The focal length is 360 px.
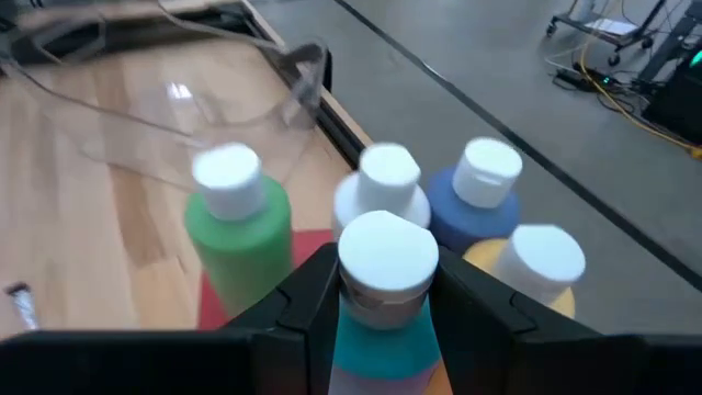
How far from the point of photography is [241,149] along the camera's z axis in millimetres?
153

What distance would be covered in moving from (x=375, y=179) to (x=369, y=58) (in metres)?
2.325

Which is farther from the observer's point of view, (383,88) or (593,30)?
(593,30)

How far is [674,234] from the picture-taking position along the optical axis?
1.573m

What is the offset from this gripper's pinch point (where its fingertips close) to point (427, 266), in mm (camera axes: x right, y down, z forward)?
(8, -2, -19)

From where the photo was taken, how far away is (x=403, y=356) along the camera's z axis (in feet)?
0.341

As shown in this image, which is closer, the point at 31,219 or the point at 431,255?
the point at 431,255

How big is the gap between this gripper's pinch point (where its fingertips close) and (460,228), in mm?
76

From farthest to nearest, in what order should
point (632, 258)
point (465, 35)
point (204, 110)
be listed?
point (465, 35) > point (632, 258) > point (204, 110)

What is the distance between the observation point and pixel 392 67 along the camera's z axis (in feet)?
7.368

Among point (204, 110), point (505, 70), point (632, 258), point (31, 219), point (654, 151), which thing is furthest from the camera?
point (505, 70)

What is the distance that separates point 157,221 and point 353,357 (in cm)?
28.5

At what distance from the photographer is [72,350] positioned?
0.035m

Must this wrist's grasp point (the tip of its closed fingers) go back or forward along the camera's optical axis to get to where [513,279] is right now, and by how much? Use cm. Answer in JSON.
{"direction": "forward", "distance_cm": 3.1}

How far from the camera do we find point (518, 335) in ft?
0.189

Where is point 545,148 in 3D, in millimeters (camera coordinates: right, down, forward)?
(1024, -272, 1880)

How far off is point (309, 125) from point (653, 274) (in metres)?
1.667

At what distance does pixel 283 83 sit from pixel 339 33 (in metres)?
2.230

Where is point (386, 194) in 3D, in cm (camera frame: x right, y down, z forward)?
(1.5, -0.2, 15.4)

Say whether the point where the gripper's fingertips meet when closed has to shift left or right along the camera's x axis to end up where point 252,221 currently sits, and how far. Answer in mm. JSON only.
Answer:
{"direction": "left", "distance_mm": 55}

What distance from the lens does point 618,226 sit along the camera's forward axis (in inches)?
62.12

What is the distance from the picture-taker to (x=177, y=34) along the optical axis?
1.756 feet

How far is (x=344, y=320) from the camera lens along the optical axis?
0.346 feet

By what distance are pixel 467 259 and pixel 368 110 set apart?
1.834 m

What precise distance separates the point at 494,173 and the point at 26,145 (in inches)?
18.14

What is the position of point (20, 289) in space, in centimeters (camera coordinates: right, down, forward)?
(-25.5, 6.8, 27.2)

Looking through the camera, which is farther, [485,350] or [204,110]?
[204,110]
